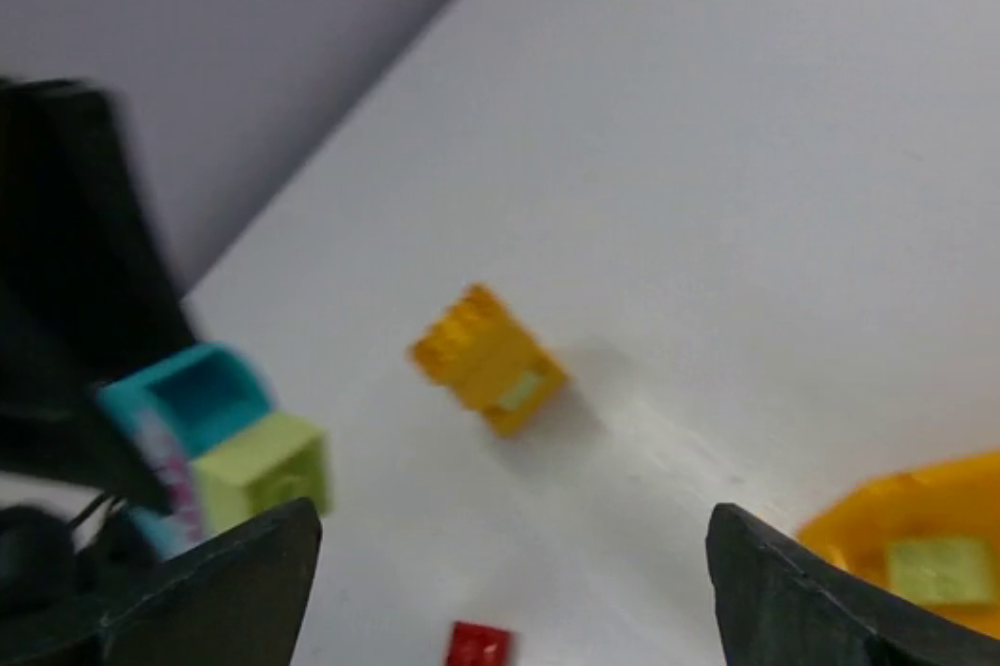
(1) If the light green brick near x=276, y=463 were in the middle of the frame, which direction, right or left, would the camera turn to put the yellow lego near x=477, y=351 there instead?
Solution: right
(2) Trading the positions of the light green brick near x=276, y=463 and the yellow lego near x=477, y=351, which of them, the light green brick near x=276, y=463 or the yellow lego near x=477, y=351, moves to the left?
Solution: the yellow lego
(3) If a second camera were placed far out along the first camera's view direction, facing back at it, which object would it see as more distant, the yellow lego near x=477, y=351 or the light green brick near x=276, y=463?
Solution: the light green brick
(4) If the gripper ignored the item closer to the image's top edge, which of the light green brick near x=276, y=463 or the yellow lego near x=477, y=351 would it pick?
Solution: the light green brick
